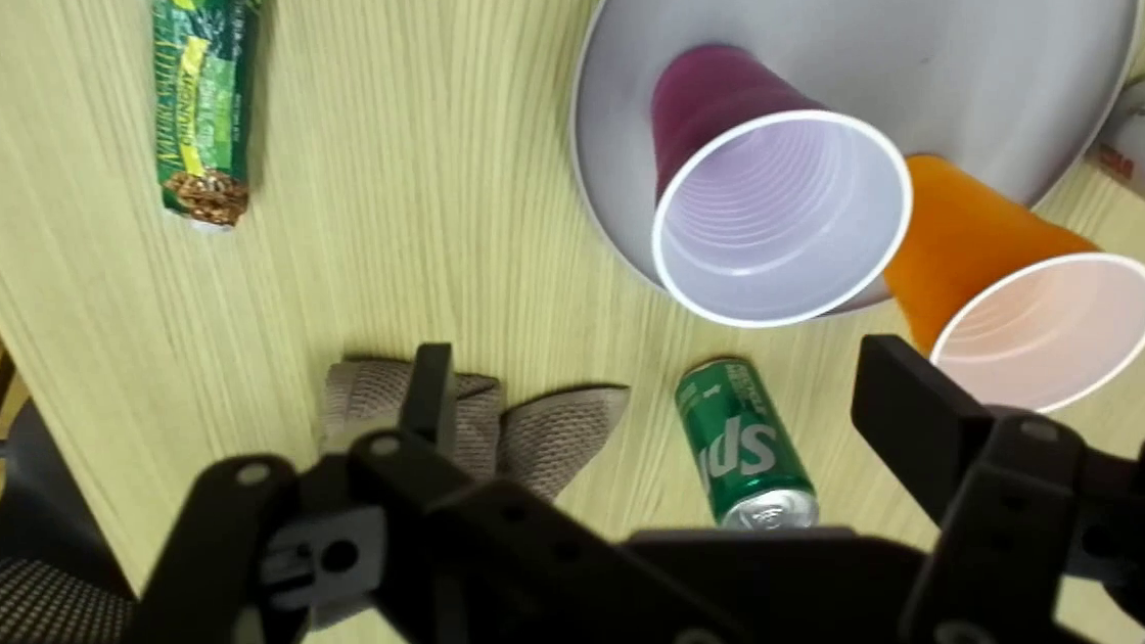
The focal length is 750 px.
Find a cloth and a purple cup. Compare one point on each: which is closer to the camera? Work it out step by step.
Cloth: pixel (529, 445), depth: about 47.4 cm
Purple cup: pixel (782, 194), depth: about 33.7 cm
Comparison: 33.7 < 47.4
Closer to the camera: purple cup
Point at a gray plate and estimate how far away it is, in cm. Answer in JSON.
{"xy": [946, 29], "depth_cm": 35.1}
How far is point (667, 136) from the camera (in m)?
0.301
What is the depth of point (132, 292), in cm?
42.2
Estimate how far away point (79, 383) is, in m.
0.460
